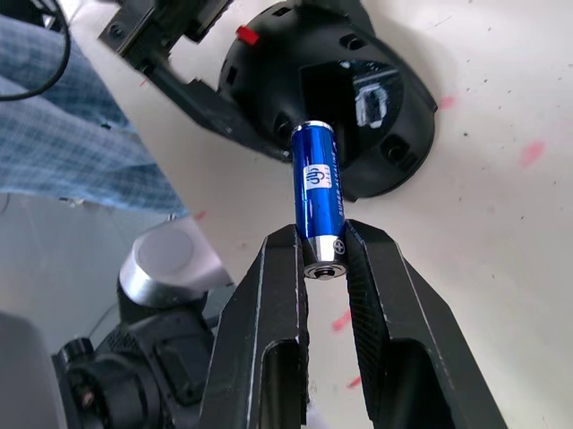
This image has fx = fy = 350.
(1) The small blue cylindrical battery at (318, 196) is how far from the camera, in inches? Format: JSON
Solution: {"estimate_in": 4.0}
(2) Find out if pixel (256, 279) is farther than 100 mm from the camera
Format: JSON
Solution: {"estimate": false}
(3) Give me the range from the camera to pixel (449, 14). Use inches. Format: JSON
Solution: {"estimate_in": 5.6}
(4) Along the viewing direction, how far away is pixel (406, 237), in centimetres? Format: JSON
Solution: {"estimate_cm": 13.6}
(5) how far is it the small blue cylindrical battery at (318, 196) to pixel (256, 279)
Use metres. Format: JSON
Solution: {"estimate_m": 0.039}
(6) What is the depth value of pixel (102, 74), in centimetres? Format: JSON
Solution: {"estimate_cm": 26.0}
